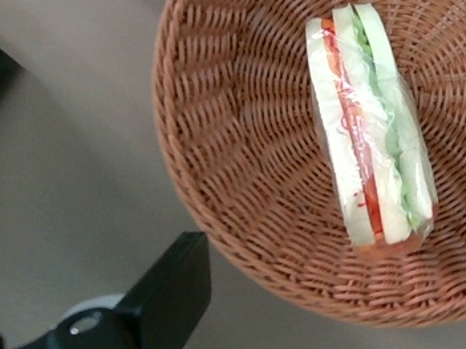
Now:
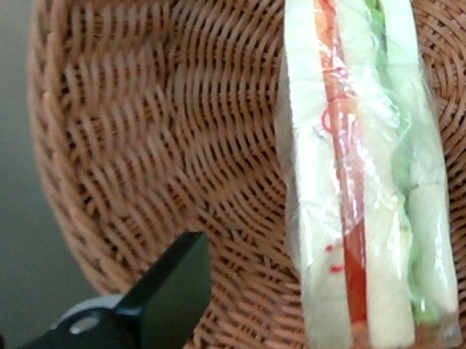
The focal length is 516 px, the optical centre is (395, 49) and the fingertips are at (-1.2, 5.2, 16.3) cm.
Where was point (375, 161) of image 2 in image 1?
[375, 141]
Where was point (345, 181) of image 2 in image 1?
[359, 155]
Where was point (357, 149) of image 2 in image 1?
[364, 136]
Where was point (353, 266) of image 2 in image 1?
[371, 202]
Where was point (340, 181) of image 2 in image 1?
[356, 156]
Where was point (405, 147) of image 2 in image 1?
[392, 130]
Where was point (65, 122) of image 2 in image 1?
[184, 151]
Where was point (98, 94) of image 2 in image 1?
[199, 130]
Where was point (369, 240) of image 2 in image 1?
[378, 186]
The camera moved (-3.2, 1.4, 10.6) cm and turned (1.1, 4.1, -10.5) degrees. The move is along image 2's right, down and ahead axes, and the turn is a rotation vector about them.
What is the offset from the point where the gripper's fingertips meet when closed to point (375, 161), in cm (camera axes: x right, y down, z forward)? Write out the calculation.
Same point in image 1: (375, 141)
Lens distortion: small
Without the rotation = (375, 141) rotated by (-1.1, -4.1, 10.5) degrees = (320, 143)
Disparity in x = 320 - 375 = -55 px
Pixels from centre = 320 - 395 = -75 px
Depth = (focal length × move right - pixels from centre × move ahead) / disparity = (516 × (-3.2) - (-75) × 10.6) / (-55) = (-1651.2 - (-795)) / (-55) = -856.2 / (-55) = 15.6 cm
Right of the camera = (x - centre x) × depth / focal length = (375 - 395) × 15.6 / 516 = -0.6 cm
Down from the camera = (y - centre y) × depth / focal length = (161 - 49) × 15.6 / 516 = 3.4 cm
Offset = (right, down, depth) - fingertips = (-0.6, 3.4, 15.6) - (-1.2, 5.2, 16.3) = (0.6, -1.8, -0.7) cm
Between the fingers? no
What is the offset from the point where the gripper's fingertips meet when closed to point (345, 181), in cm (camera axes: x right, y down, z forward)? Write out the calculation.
Same point in image 1: (359, 155)
Lens distortion: small
Without the rotation = (359, 155) rotated by (-1.1, -4.1, 10.5) degrees = (302, 154)
Disparity in x = 302 - 345 = -43 px
Pixels from centre = 302 - 395 = -93 px
Depth = (focal length × move right - pixels from centre × move ahead) / disparity = (516 × (-3.2) - (-93) × 10.6) / (-43) = (-1651.2 - (-985.8)) / (-43) = -665.4 / (-43) = 15.5 cm
Right of the camera = (x - centre x) × depth / focal length = (345 - 395) × 15.5 / 516 = -1.5 cm
Down from the camera = (y - centre y) × depth / focal length = (181 - 49) × 15.5 / 516 = 4.0 cm
Offset = (right, down, depth) - fingertips = (-1.5, 4.0, 15.5) - (-1.2, 5.2, 16.3) = (-0.3, -1.2, -0.8) cm
Between the fingers? maybe
